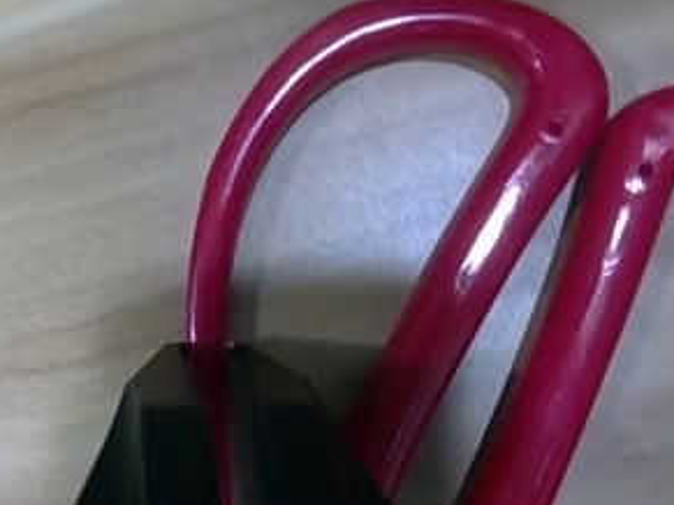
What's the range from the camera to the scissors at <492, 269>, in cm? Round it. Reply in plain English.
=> In this image, the depth of the scissors at <492, 269> is roughly 13 centimetres.
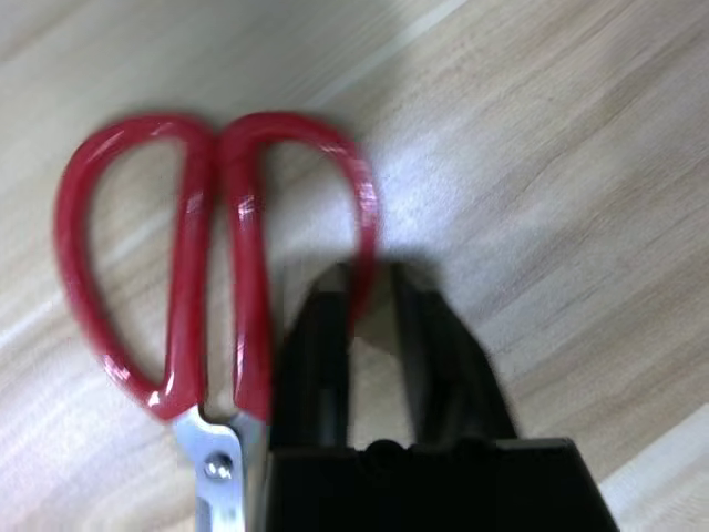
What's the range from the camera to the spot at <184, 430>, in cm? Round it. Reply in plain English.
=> In this image, the depth of the spot at <184, 430> is roughly 13 centimetres.
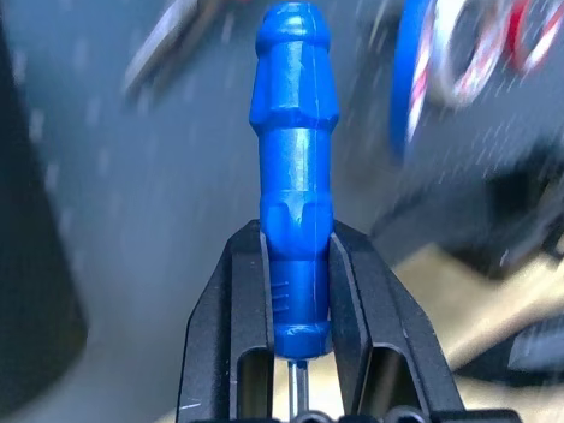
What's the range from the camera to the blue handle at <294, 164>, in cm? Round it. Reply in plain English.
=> In this image, the depth of the blue handle at <294, 164> is roughly 12 centimetres.
